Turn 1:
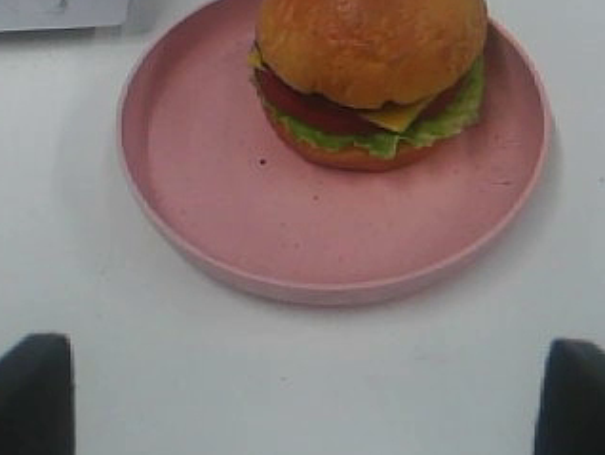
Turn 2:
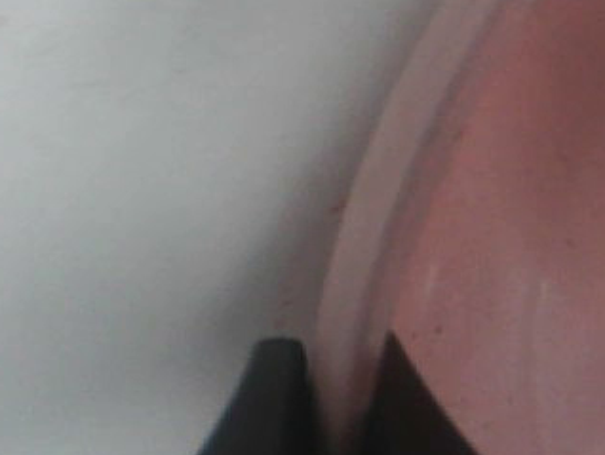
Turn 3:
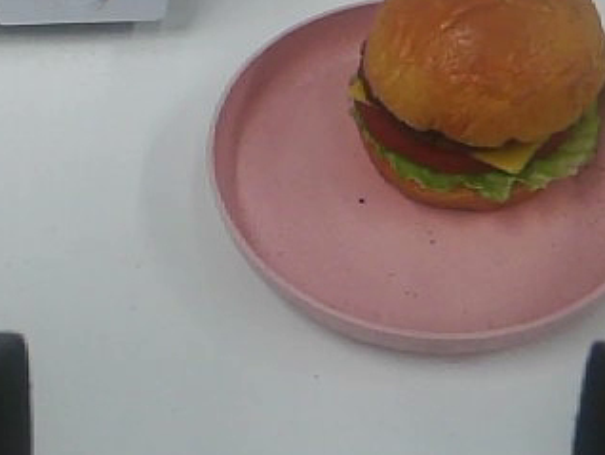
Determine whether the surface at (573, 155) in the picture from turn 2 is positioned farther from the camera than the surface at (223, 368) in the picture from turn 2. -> no
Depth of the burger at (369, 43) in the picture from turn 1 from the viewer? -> Roughly 386 millimeters.
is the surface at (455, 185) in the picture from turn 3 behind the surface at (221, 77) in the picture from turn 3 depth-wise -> no
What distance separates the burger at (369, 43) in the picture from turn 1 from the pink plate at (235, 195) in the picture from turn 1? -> Roughly 105 millimeters in a straight line.
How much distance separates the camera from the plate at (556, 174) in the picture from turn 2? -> It's about 130 millimeters away.
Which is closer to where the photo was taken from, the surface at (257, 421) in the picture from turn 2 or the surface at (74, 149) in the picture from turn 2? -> The surface at (257, 421) in the picture from turn 2 is in front.
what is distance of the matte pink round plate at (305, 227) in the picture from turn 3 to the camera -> It's roughly 441 millimeters from the lens.
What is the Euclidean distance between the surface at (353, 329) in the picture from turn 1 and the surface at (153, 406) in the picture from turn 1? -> The distance is about 87 millimeters.
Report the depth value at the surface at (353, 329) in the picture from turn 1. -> 406 millimeters, roughly.
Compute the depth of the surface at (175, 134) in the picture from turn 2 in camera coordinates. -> Its depth is about 146 millimeters.
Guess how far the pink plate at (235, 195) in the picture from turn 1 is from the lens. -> Looks like 447 millimeters.
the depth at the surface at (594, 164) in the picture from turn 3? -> Maybe 449 millimeters.
